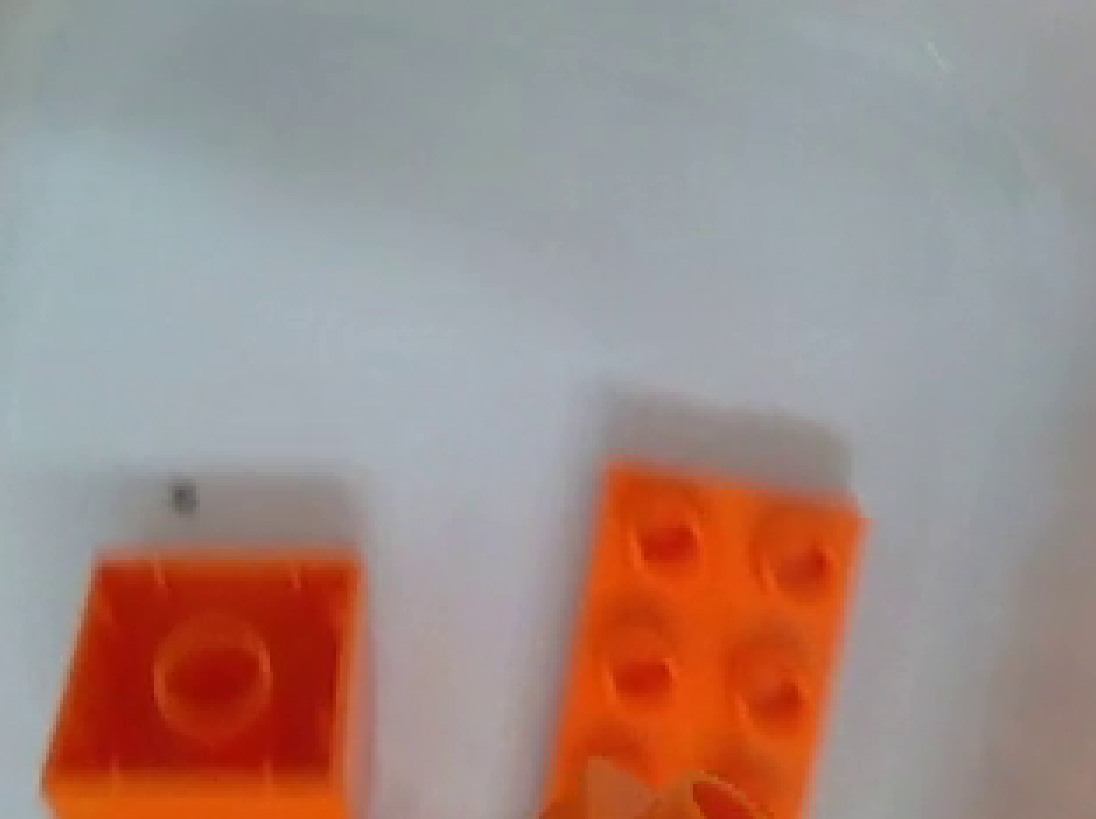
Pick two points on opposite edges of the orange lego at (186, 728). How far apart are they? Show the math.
Real size ≈ 3.2 cm
Edge pixels: (57, 728), (358, 728)
Size in the image = 358 - 57 = 301 px
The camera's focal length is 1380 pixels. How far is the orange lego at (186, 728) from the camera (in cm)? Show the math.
Distance from the camera = focal length × real size / size in the image = 1380 × 3.2 / 301 = 14.7 cm
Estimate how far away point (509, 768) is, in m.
0.174
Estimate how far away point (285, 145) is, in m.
0.165
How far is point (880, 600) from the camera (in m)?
0.173
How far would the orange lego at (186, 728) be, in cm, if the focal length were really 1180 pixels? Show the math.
Distance from the camera = focal length × real size / size in the image = 1180 × 3.2 / 301 = 12.5 cm
